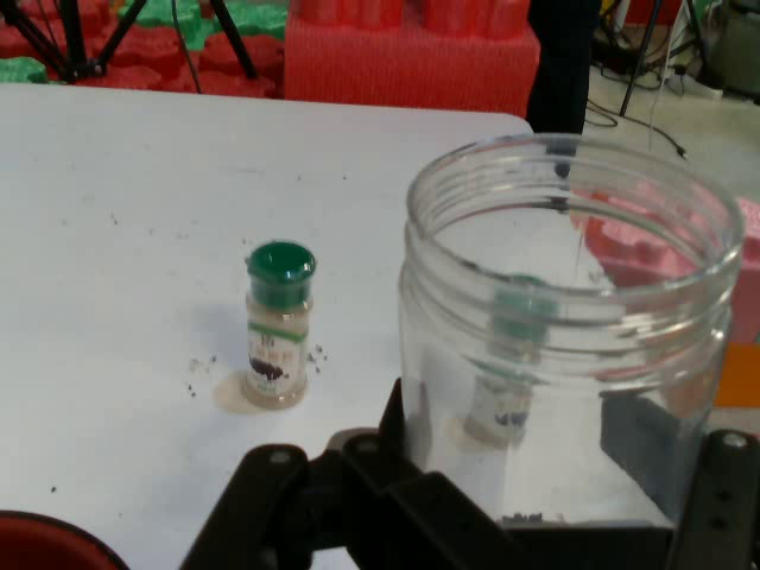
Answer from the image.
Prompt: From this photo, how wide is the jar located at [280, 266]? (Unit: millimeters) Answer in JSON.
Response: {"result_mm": 33}

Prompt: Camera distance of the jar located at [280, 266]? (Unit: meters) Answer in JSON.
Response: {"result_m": 0.384}

